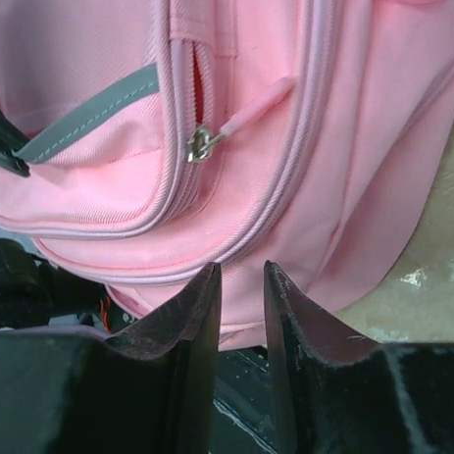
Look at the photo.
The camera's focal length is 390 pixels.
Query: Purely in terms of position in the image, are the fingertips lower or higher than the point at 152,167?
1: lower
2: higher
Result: 1
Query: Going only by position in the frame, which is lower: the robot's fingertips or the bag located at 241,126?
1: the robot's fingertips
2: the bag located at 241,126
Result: 1
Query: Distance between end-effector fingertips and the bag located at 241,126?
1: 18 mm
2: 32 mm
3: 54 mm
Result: 3
